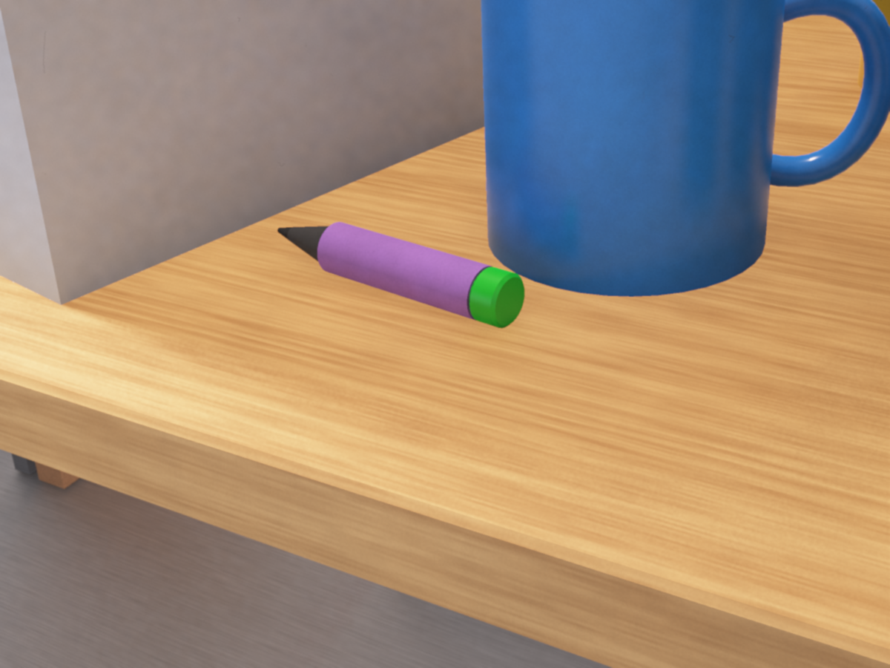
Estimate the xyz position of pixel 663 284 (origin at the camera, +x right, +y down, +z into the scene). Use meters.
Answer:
(0.066, -0.015, 0.390)

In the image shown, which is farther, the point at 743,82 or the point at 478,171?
the point at 478,171

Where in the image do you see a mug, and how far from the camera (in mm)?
(650,135), 367 mm

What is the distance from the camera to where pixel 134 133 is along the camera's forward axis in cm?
40.5

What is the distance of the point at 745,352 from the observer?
1.175ft

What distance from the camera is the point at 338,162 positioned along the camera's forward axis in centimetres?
47.7

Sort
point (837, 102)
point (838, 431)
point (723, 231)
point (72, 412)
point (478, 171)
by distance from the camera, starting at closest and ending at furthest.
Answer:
point (838, 431) < point (72, 412) < point (723, 231) < point (478, 171) < point (837, 102)

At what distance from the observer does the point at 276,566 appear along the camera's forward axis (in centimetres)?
172.9

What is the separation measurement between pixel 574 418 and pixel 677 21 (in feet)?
0.372

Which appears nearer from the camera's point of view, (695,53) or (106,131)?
(695,53)

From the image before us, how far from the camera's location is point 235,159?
1.441ft

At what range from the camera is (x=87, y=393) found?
353 millimetres

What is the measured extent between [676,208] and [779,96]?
201 millimetres

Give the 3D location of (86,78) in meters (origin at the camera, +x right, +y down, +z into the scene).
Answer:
(-0.108, -0.077, 0.386)

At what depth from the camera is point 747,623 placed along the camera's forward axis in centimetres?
26.5

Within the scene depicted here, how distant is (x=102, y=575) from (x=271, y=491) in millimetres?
1490

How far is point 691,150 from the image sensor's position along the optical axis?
37.1cm

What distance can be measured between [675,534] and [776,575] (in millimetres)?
25
